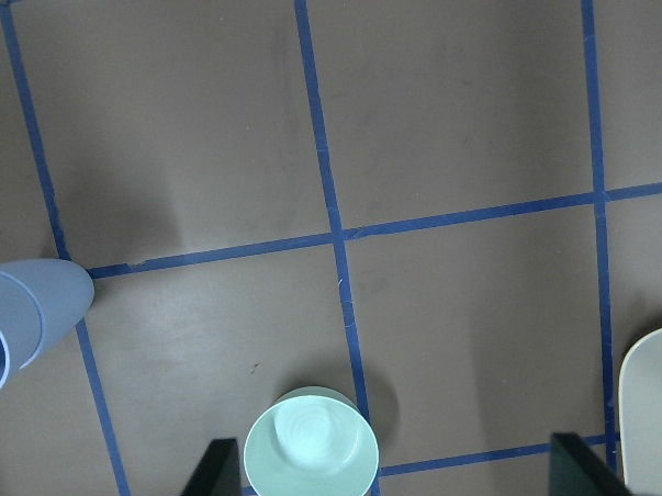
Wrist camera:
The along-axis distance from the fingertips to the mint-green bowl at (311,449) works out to 13 inches.
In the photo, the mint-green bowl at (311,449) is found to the left of the gripper.
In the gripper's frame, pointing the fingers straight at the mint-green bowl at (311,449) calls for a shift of 2 inches left and 6 inches down.
